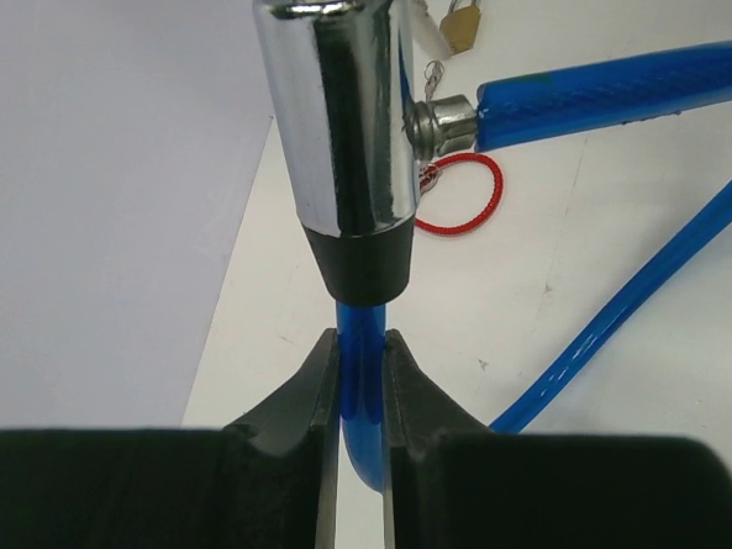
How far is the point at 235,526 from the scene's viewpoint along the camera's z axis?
0.041 meters

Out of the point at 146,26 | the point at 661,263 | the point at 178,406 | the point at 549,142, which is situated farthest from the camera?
the point at 178,406

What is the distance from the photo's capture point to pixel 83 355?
1.796 feet

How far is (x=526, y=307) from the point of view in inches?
11.14

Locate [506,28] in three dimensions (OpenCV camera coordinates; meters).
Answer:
(0.104, -0.181, 0.351)

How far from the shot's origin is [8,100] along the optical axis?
472 millimetres

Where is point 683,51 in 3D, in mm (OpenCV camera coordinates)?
(60, -42, 90)

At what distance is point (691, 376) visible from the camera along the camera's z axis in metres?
0.210

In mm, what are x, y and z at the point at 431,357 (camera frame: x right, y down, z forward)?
(45, 57, 330)

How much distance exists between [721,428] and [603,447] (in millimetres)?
219

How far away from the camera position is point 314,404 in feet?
0.290

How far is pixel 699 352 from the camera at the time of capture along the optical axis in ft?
0.691

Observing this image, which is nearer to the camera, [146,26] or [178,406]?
[146,26]

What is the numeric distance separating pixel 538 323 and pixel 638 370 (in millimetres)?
59

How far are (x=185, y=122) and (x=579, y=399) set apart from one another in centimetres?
52.4

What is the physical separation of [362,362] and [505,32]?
0.323 metres

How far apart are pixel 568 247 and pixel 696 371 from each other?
0.300ft

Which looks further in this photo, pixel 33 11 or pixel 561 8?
pixel 33 11

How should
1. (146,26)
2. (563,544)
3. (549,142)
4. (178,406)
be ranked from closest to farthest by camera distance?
(563,544)
(549,142)
(146,26)
(178,406)

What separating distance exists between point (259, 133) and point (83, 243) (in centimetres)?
25.0

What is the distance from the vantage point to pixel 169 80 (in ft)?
1.825

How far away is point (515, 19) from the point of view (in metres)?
0.347

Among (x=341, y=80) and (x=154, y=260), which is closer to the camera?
(x=341, y=80)
